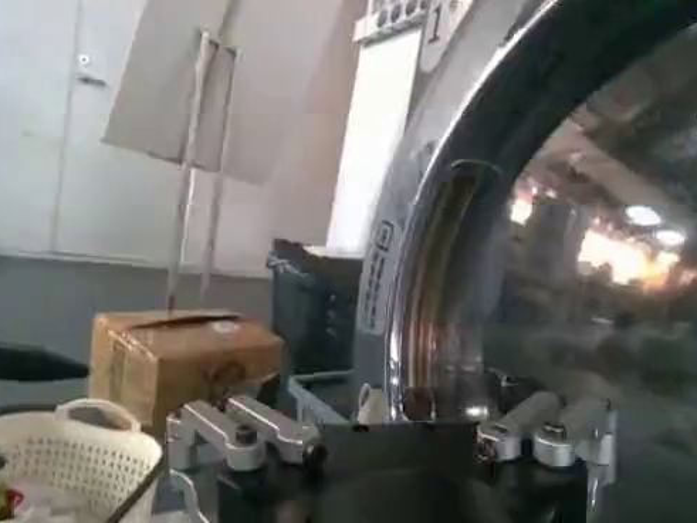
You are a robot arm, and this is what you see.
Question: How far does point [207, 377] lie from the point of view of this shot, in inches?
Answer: around 39 inches

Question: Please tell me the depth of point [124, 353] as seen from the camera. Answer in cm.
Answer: around 97 centimeters

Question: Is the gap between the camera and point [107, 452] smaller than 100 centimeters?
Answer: yes

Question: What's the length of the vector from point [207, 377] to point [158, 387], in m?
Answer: around 0.11 meters

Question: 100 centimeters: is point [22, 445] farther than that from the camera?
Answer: no

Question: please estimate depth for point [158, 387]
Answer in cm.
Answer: around 92 centimeters

